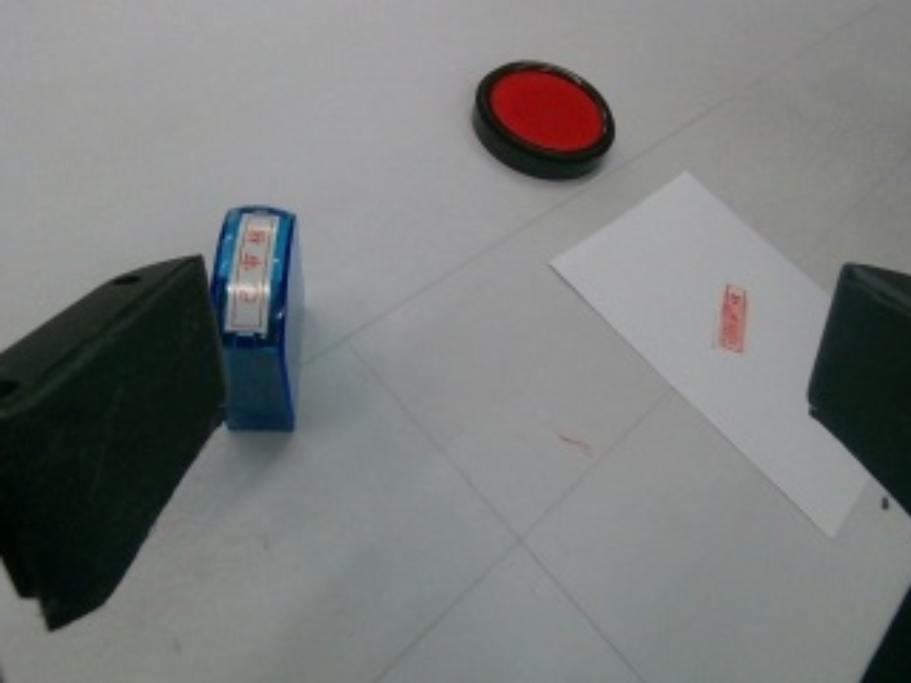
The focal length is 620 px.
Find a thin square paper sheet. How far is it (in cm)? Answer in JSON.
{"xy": [713, 305], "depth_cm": 26.9}
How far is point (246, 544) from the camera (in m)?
0.18
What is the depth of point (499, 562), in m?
0.19
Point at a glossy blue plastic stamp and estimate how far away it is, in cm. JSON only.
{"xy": [254, 277], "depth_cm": 16.0}
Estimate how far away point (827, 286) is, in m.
0.29
